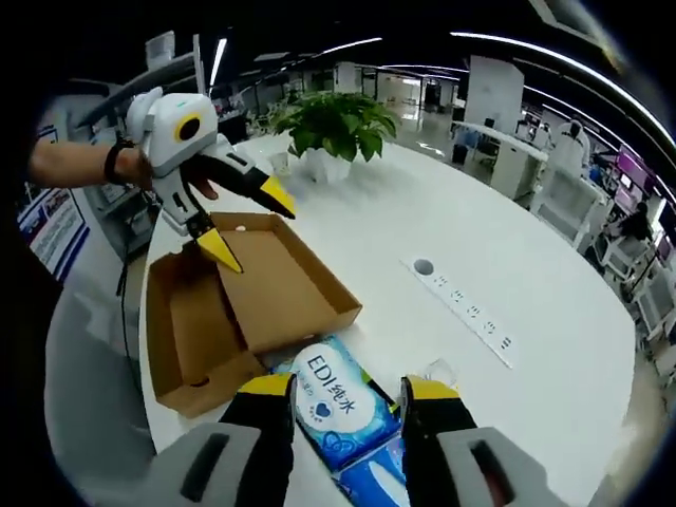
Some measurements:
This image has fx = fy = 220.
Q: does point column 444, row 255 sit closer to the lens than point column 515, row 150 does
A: yes
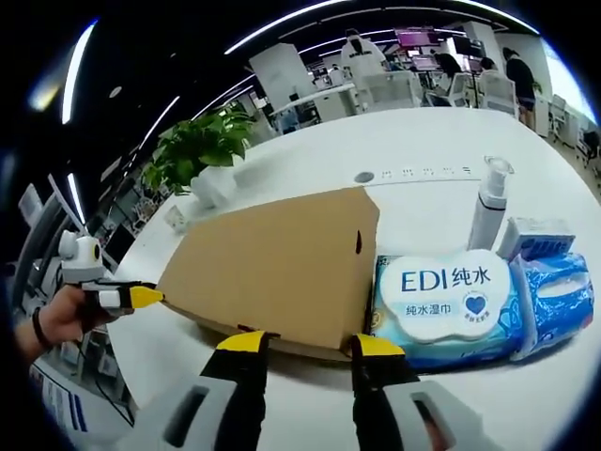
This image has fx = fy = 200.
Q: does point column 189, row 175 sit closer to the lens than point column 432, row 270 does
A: no
